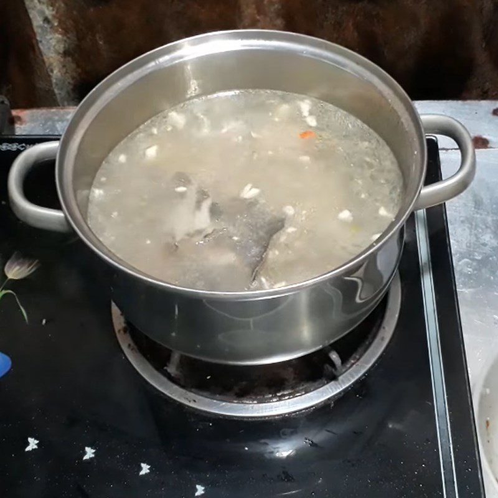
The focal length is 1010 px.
the stingray piece @ (250, 230) broader than 4 cm
Return a boolean.

true

In this image, is the pot rim narrower than 40 cm? Return a boolean.

true

what is distance of the pot handle @ (465, 164) to the camera
Answer in a sentence.

The z-distance from the camera to the pot handle @ (465, 164) is 68.5 cm.

